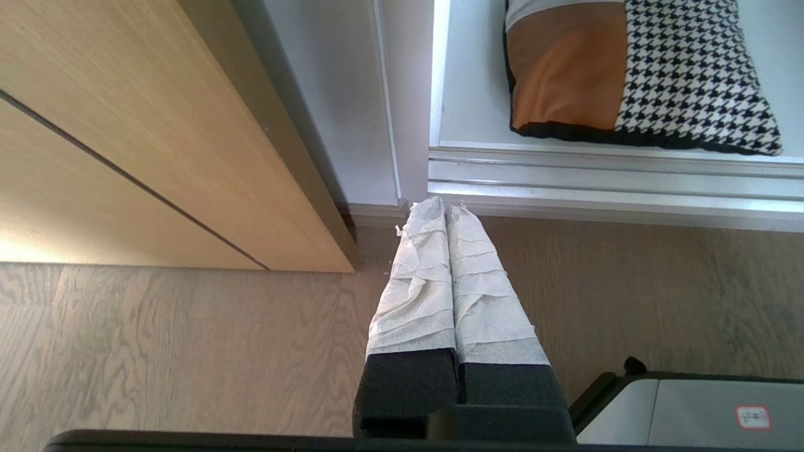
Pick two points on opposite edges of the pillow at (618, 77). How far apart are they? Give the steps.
Physical size ≈ 37.3 cm
Endpoints: (509, 77), (757, 77)
Size in the image = 757 − 509 = 248 px
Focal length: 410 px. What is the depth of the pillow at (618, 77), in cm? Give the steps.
Distance from the camera = focal length × physical size ÷ size in the image = 410 × 37.3 ÷ 248 = 61.7 cm
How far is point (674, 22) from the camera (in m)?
0.636
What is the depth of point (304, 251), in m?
0.575
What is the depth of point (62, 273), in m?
0.724
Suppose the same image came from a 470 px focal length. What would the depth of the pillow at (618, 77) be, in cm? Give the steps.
Distance from the camera = focal length × physical size ÷ size in the image = 470 × 37.3 ÷ 248 = 70.7 cm
